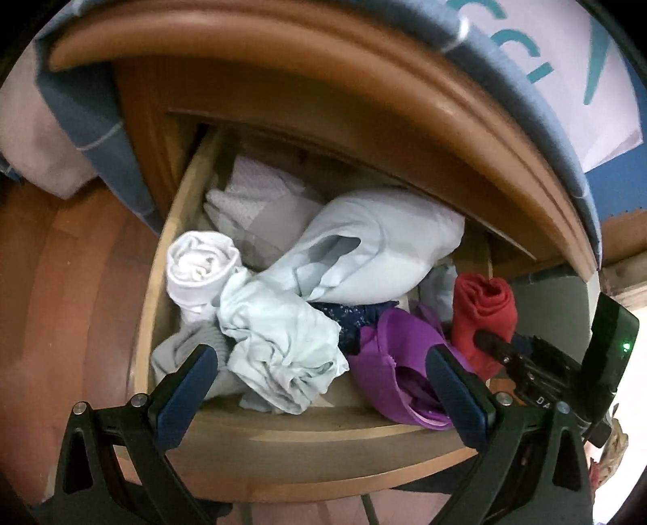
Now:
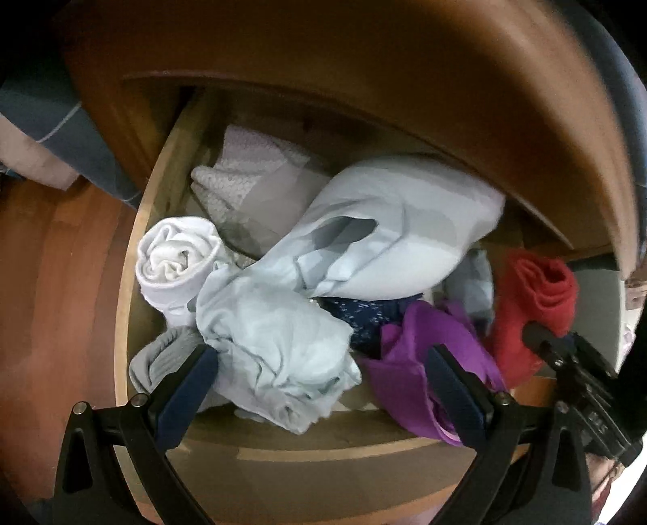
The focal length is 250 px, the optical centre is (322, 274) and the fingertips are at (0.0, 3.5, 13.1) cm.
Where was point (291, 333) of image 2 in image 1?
[296, 324]
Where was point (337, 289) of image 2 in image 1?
[327, 294]
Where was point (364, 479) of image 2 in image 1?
[353, 453]
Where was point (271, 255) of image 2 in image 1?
[276, 266]
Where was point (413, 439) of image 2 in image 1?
[393, 426]
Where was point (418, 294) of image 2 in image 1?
[393, 301]
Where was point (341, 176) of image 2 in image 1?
[332, 204]
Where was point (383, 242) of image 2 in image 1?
[365, 256]
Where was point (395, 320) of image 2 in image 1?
[373, 324]
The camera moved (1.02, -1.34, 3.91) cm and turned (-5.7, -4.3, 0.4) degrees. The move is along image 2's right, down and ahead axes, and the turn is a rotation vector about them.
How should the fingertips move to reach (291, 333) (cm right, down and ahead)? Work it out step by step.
Same point in image 1: (296, 324)
Lens distortion: small
Corrected for the turn = (296, 324) rotated by (5.7, 4.3, -0.4) degrees = (315, 298)
Shift in y = 298 − 333 = -35 px
Pixels from centre = 298 − 274 = 24 px
Depth = (focal length × move down − pixels from centre × move ahead) ÷ shift = (250 × (-1.34) − 24 × 3.91) ÷ (-35) = (-335 − 93.84) ÷ (-35) = -428.84 ÷ (-35) = 12.3 cm
Right of the camera = (x − centre x) × depth ÷ focal length = (291 − 322) × 12.3 ÷ 250 = -1.5 cm
Down from the camera = (y − centre y) × depth ÷ focal length = (333 − 274) × 12.3 ÷ 250 = 2.9 cm
From the fingertips = (right, down, depth) − fingertips = (-1.5, 2.9, 12.3) − (0.0, 3.5, 13.1) = (-1.5, -0.6, -0.8) cm
Between the fingers? yes
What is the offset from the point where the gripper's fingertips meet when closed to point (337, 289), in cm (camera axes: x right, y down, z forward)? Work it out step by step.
Same point in image 1: (327, 294)
Lens distortion: small
Corrected for the turn = (327, 294) rotated by (5.7, 4.3, -0.4) degrees = (346, 269)
Shift in y = 269 − 289 = -20 px
Pixels from centre = 269 − 274 = -5 px
Depth = (focal length × move down − pixels from centre × move ahead) ÷ shift = (250 × (-1.34) − (-5) × 3.91) ÷ (-20) = (-335 − (-19.55)) ÷ (-20) = -315.45 ÷ (-20) = 15.8 cm
Right of the camera = (x − centre x) × depth ÷ focal length = (337 − 322) × 15.8 ÷ 250 = 0.9 cm
Down from the camera = (y − centre y) × depth ÷ focal length = (289 − 274) × 15.8 ÷ 250 = 0.9 cm
From the fingertips = (right, down, depth) − fingertips = (0.9, 0.9, 15.8) − (0.0, 3.5, 13.1) = (0.9, -2.6, 2.7) cm
Between the fingers? no
